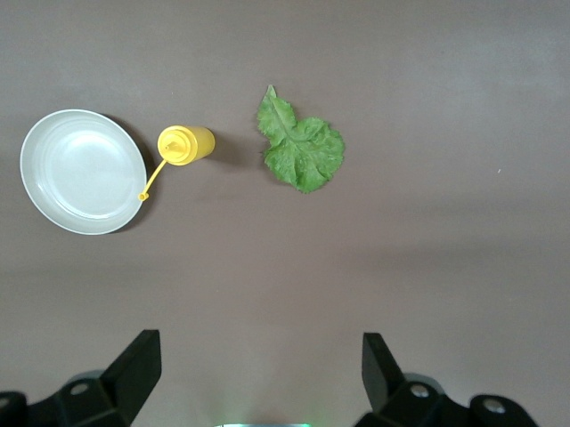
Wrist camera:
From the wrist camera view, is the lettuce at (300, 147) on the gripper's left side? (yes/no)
no

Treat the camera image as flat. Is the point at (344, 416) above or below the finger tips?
below

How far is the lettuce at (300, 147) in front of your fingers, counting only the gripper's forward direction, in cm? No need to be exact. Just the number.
39

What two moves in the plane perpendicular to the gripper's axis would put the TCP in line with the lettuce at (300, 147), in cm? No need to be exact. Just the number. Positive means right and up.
[4, 12]

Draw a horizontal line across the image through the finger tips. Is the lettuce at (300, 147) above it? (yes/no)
yes

